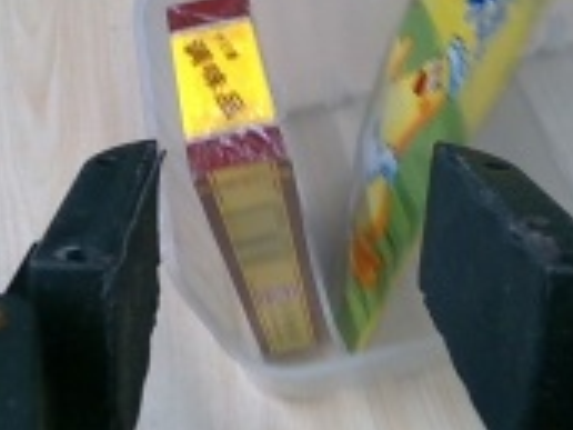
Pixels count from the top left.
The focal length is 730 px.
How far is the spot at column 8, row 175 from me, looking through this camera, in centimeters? Approx. 33.0 centimeters
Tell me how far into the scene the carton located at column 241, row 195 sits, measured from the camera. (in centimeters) Approx. 17.5 centimeters
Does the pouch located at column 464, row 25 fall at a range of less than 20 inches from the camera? Yes
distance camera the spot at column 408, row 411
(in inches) Approx. 10.2 inches
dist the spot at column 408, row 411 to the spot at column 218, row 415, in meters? Approx. 0.066 meters
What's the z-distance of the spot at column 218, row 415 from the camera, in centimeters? Approx. 26.6 centimeters
